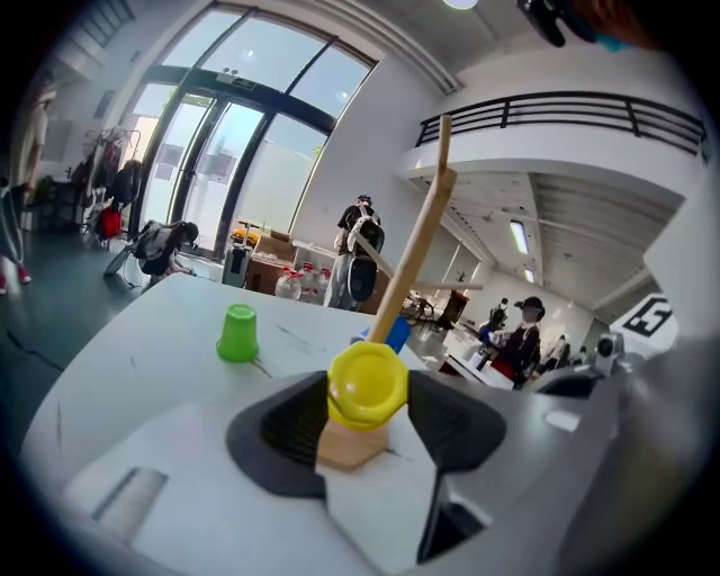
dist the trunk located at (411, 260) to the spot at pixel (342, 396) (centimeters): 12.7
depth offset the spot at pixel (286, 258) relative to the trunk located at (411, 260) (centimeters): 189.2
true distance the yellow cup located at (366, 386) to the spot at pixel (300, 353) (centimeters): 27.1
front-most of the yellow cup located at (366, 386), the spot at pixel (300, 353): yellow cup located at (366, 386)
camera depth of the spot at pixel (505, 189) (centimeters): 176.2
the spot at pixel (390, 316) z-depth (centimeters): 17.2
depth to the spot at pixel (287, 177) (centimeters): 216.4
